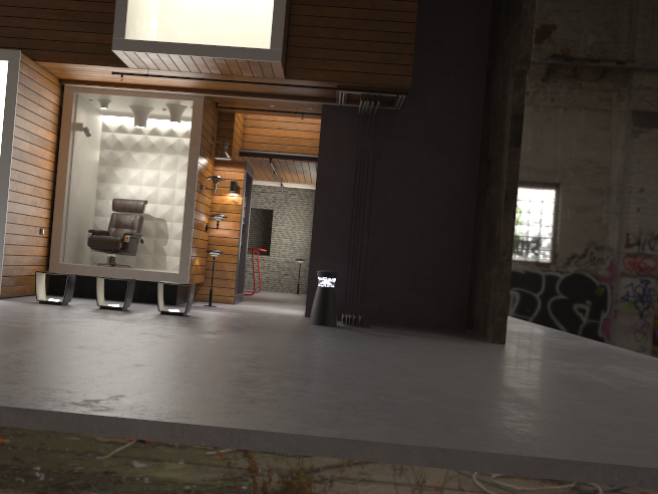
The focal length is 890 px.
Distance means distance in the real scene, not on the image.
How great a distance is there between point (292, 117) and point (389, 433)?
1192 centimetres

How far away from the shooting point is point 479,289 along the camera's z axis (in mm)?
11738

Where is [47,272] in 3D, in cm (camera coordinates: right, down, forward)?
(-343, 31, 1064)

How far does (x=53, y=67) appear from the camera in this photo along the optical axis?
456 inches

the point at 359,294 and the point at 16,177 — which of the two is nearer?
the point at 16,177

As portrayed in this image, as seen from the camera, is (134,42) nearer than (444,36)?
Yes

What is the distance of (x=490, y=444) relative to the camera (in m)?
4.15

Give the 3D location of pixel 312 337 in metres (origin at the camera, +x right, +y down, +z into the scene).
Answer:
(-0.17, 0.94, 9.16)

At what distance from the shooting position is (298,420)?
430 cm

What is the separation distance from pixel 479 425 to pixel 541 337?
8.17 metres

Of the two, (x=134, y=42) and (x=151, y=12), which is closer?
(x=134, y=42)

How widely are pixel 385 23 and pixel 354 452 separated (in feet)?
27.0

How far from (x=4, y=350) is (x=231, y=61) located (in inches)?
218

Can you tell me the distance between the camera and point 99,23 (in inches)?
443

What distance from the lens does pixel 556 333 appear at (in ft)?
45.5

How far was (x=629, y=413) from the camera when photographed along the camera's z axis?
5.64 meters

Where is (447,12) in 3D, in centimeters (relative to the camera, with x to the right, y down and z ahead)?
(167, -330, 1269)

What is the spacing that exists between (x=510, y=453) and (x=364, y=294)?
28.3 ft

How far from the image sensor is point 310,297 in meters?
12.6

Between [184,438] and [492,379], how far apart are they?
11.4ft

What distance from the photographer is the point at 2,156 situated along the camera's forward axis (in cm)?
1073

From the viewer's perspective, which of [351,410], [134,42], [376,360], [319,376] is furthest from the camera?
[134,42]

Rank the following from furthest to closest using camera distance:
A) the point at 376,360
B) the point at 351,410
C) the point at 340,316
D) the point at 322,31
the point at 340,316 > the point at 322,31 > the point at 376,360 > the point at 351,410
